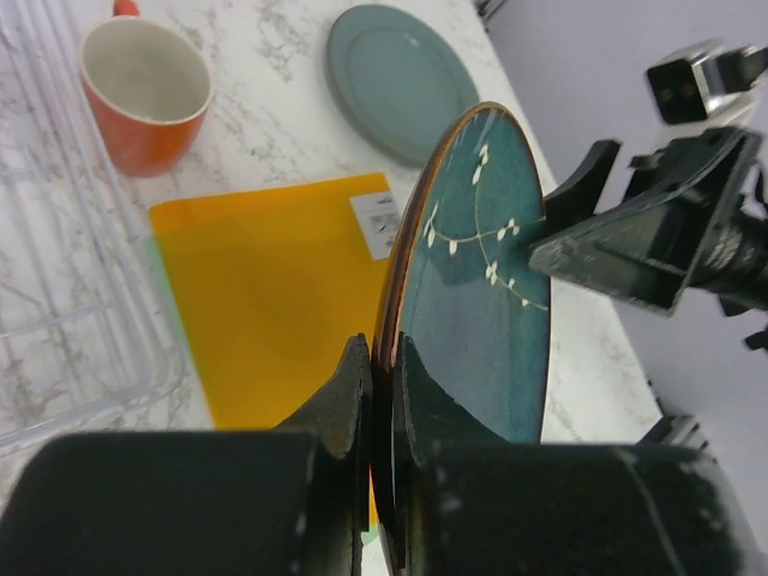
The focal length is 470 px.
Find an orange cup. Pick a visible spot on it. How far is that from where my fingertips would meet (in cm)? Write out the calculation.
Where the fingertips would meet: pixel (385, 348), depth ≈ 14.9 cm
Orange cup: pixel (145, 77), depth ≈ 35.0 cm
Forward = object depth − fingertip depth = 35.0 − 14.9 = 20.1 cm
Right of the fingertips ≈ -18.3 cm
Down from the fingertips ≈ -17.8 cm
Distance = √(forward² + right² + down²) = √(20.1² + (-18.3)² + (-17.8)²) = 32.5 cm
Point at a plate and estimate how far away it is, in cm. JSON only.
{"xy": [401, 84], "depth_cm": 57.0}
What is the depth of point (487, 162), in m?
0.198
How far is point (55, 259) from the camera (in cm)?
34.5
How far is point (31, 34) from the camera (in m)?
0.378
